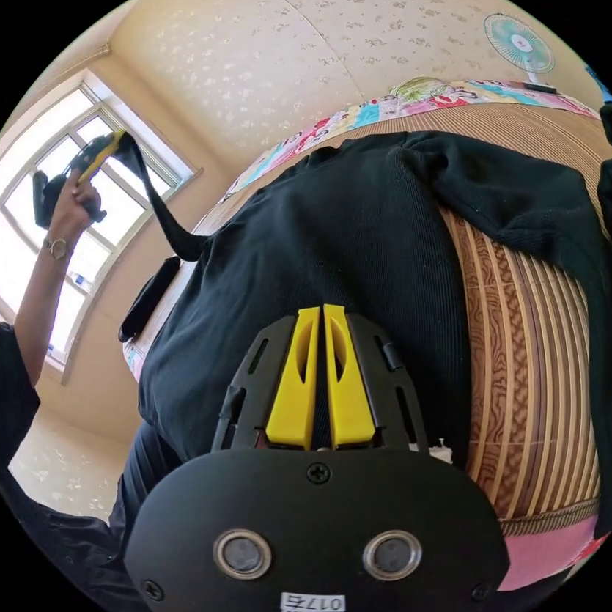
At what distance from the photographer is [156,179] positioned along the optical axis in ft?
4.98

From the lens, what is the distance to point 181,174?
163.5 cm

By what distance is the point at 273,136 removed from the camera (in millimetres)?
1453

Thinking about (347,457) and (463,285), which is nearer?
(347,457)

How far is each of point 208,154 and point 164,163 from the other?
47.4 centimetres

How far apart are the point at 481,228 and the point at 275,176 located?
0.80 m

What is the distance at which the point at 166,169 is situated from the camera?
5.045 ft

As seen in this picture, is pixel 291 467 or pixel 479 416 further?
pixel 479 416

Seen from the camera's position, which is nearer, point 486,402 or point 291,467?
point 291,467

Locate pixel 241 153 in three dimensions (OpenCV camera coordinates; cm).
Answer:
(-65.8, -151.9, 166.0)

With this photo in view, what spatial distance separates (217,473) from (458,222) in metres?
0.25

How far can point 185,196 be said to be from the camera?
156.5cm

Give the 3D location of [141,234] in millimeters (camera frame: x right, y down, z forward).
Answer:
(-1370, -599, 1318)

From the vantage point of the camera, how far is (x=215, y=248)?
16.46 inches

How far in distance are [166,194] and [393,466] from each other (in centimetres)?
233.3

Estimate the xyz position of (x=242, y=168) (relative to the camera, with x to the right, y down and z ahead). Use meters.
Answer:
(-0.680, -1.442, 1.811)

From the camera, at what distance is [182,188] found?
153.6 cm

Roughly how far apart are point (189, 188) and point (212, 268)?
1829 millimetres

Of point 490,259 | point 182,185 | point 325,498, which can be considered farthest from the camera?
point 182,185

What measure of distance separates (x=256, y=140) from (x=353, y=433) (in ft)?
7.25

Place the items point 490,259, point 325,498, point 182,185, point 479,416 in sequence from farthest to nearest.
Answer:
point 182,185 → point 490,259 → point 479,416 → point 325,498

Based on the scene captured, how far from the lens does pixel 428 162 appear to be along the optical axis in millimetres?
192

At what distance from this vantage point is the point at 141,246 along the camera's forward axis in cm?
132.6
